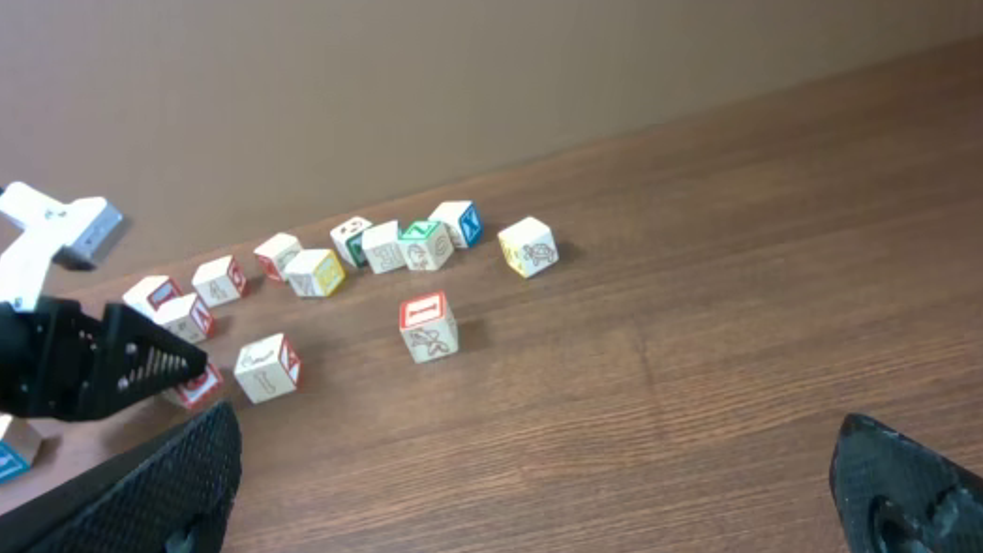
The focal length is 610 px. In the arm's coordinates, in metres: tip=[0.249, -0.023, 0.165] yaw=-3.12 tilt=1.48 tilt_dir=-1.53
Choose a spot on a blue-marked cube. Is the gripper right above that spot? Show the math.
Blue-marked cube: pixel (454, 212)
Where the gripper would land: below the image
Offset right in the image ≈ -0.110 m
Offset up in the image ≈ 0.378 m
Image right, in the arm's axes = (cos(yaw), sin(yaw)) = (cos(-3.12), sin(-3.12)) = (-1.000, -0.022)
Image up, in the arm's axes = (-sin(yaw), cos(yaw)) = (0.022, -1.000)
Move = offset right × image right + offset up × image up = -0.110 × (-1.000, -0.022) + 0.378 × (0.022, -1.000) = (0.118, -0.376) m
New position = tip + move = (0.249, -0.023) + (0.118, -0.376) = (0.367, -0.399) m
Length of the move = √(0.118² + (-0.376)²) = 0.394 m
Lined up (within 0.02 m)? 0.394 ≥ 0.02, so no
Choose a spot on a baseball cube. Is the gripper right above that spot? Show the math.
Baseball cube: pixel (424, 313)
Where the gripper would land: below the image
Offset right in the image ≈ -0.112 m
Offset up in the image ≈ 0.244 m
Image right, in the arm's axes = (cos(yaw), sin(yaw)) = (cos(-3.12), sin(-3.12)) = (-1.000, -0.022)
Image up, in the arm's axes = (-sin(yaw), cos(yaw)) = (0.022, -1.000)
Move = offset right × image right + offset up × image up = -0.112 × (-1.000, -0.022) + 0.244 × (0.022, -1.000) = (0.117, -0.242) m
New position = tip + move = (0.249, -0.023) + (0.117, -0.242) = (0.366, -0.265) m
Length of the move = √(0.117² + (-0.242)²) = 0.269 m
Lined up (within 0.02 m)? 0.269 ≥ 0.02, so no
